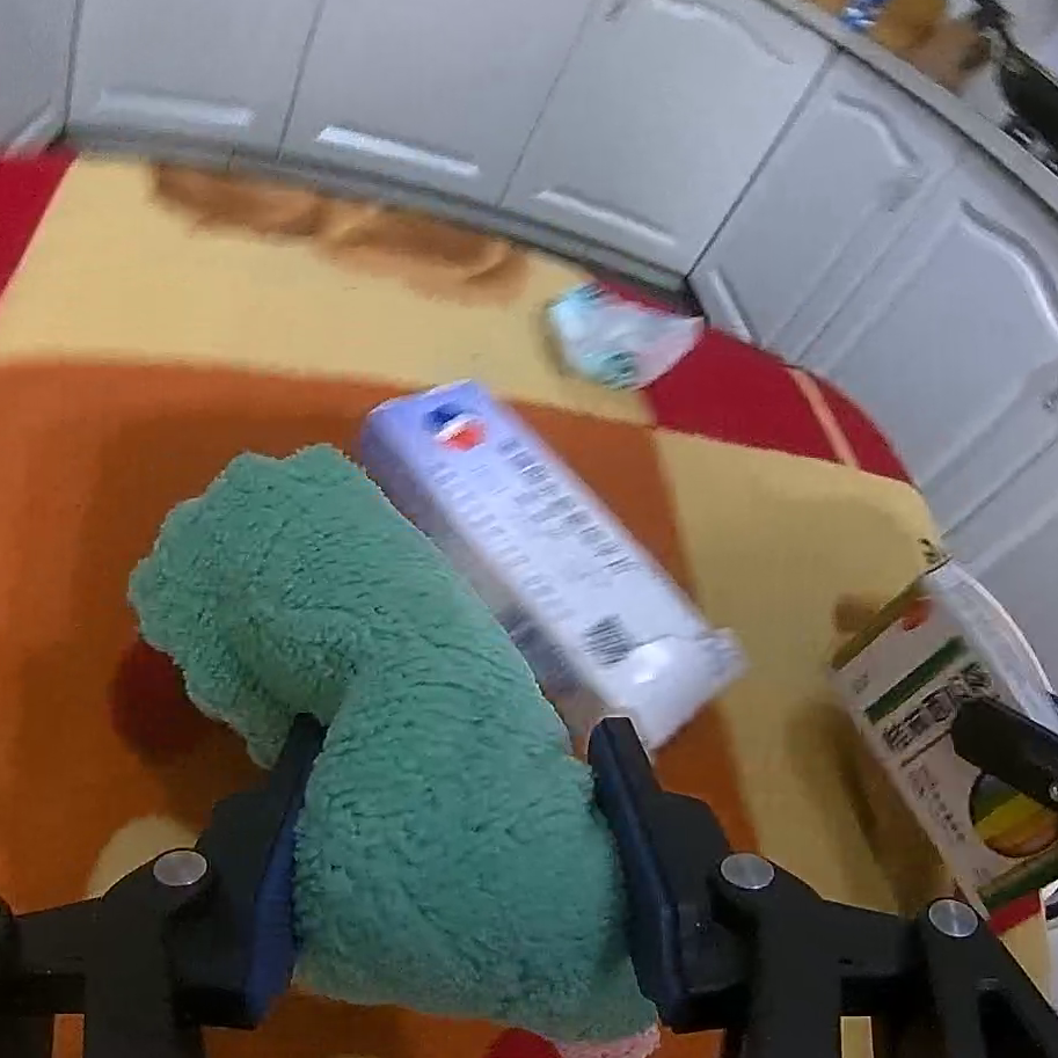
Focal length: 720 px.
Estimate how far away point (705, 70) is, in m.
1.05
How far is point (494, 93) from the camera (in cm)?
111.3
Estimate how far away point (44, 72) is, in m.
0.86
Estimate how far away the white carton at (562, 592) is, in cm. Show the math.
Real size ≈ 12.5 cm
Edge pixels: (379, 406), (688, 720)
Size in pixels = √((688 − 379)² + (720 − 406)²) = 441 px
Distance from the camera = focal length × real size ÷ size in pixels = 720 × 12.5 ÷ 441 = 20.4 cm
